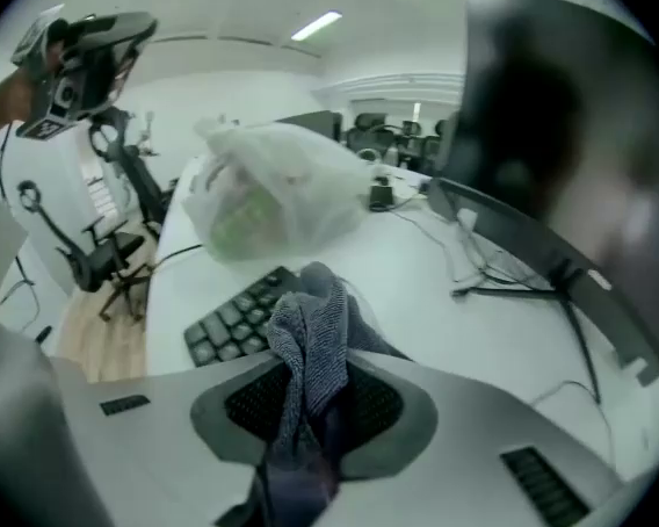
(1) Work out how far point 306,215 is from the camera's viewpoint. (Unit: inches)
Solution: 9 in
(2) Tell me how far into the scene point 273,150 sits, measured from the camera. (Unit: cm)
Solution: 18 cm
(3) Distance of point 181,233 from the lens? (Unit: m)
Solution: 0.30 m
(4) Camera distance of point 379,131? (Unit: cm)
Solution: 124 cm
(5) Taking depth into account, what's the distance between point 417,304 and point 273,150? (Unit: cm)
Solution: 25 cm
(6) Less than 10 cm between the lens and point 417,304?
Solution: Nope
